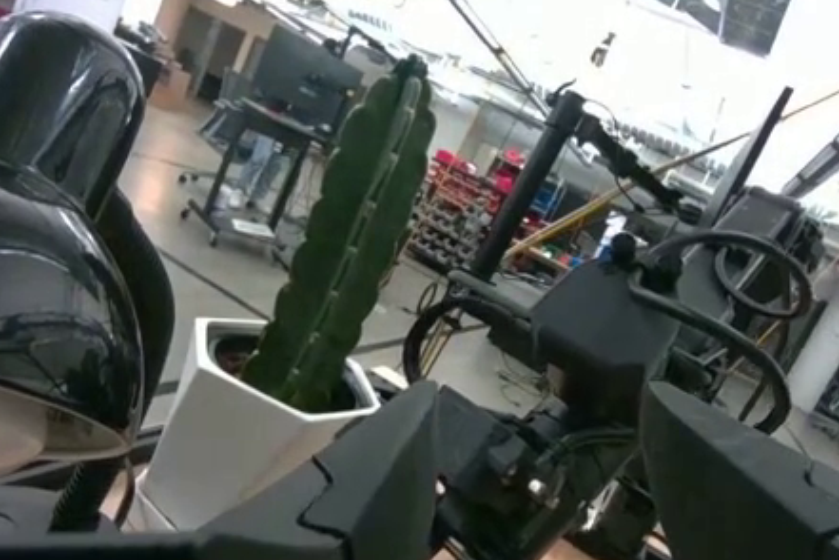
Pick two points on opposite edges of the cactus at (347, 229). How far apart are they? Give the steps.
Actual span ≈ 6.0 cm
Opposite edges: (310, 214), (397, 250)
Apparent span = √((397 − 310)² + (250 − 214)²) = 94 px
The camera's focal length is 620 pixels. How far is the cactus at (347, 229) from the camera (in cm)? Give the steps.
Depth = focal length × actual span / apparent span = 620 × 6.0 / 94 = 39.6 cm
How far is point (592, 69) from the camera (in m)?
4.049
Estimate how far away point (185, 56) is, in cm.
449.8
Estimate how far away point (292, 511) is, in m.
0.062
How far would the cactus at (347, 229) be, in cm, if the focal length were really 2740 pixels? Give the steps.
Depth = focal length × actual span / apparent span = 2740 × 6.0 / 94 = 174.9 cm
